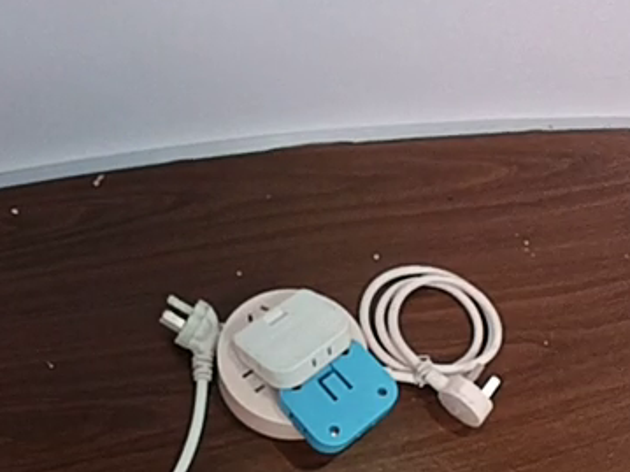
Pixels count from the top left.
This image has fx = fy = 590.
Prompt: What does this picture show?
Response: It shows a small group of white and blue electrical plugs, sockets and cables lying on a dark wood-grain surface near a pale wall.

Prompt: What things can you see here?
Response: Round socket unit, white block, blue block, two plugs, white cables

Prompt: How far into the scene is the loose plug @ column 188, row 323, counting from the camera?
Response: Looking through the camera, the loose plug @ column 188, row 323 is about 0.385 metres away.

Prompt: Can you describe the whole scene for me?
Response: A round, pale socket unit lies on a dark brown wood-grain surface, with a white adapter-like block and a bright blue one stacked on top of it. A white plug on a cord is to its left, and a coiled white cable with another plug is to its right. Behind them is a plain pale wall, and a few small specks are scattered on the surface.

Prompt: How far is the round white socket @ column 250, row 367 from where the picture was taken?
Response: The camera depth at the round white socket @ column 250, row 367 is 0.367 metres.

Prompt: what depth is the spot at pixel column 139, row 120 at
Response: From the lens, the spot at pixel column 139, row 120 is about 0.510 metres away.

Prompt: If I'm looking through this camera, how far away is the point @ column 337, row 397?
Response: In this image, the depth of the point @ column 337, row 397 is roughly 0.349 metres.

